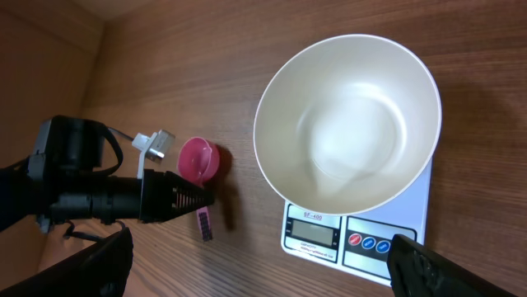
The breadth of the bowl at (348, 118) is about 16.5 centimetres.
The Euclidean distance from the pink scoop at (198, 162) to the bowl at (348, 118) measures 25.0 centimetres.
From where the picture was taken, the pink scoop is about 43.9 centimetres away.
